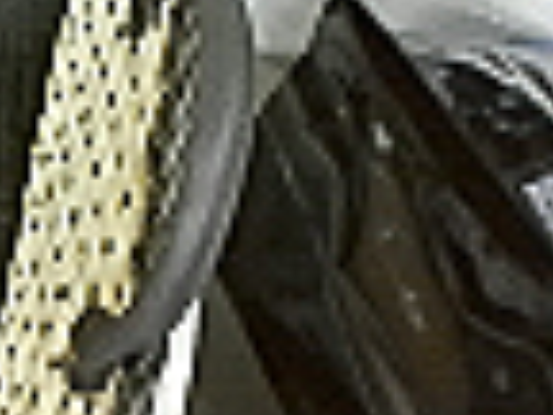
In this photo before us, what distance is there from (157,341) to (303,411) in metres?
0.069

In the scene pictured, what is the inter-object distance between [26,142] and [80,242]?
0.120 meters

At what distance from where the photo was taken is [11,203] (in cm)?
34.1

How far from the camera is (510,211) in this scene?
0.579 ft

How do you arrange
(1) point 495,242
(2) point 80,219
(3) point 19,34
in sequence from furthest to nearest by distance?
(3) point 19,34 → (2) point 80,219 → (1) point 495,242

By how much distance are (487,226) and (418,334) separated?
0.116 feet

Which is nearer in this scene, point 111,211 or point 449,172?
point 449,172

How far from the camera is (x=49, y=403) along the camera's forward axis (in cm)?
24.3

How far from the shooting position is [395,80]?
0.609 feet

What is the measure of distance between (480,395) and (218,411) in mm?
227

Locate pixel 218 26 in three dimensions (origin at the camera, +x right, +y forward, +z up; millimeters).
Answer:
(-15, 174, 45)

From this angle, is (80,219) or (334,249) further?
(80,219)

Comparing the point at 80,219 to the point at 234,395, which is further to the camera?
the point at 234,395

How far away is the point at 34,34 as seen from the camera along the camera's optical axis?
0.363 meters

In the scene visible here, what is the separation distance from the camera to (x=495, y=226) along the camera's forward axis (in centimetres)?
17.7

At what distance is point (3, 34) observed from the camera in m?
0.353

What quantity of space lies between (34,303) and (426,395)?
0.554 feet

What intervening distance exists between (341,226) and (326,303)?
0.026m

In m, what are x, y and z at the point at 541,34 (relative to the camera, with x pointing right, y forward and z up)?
(0.129, 0.377, 0.086)

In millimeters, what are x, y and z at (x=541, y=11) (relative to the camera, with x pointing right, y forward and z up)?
(124, 361, 94)

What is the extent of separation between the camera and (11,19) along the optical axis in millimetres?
357

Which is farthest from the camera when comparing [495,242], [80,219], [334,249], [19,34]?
[19,34]

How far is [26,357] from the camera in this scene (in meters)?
0.276
